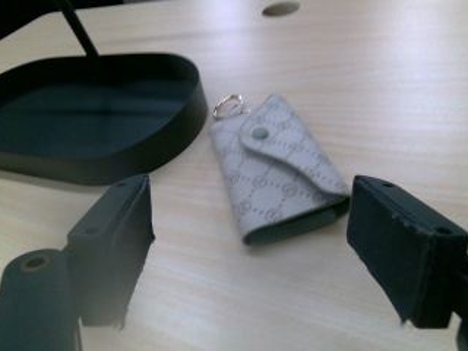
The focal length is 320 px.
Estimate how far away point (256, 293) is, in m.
0.163
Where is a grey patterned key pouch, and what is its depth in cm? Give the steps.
Position in the image: (285, 185)
Endpoints: (224, 177), (319, 148)
Size in pixels = sqrt((319 - 224)^2 + (177 - 148)^2) = 99 px
True size ≈ 6.0 cm
Depth = focal length * true size / size in pixels = 320 * 6.0 / 99 = 19.4 cm
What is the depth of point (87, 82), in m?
0.376
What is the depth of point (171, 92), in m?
0.312
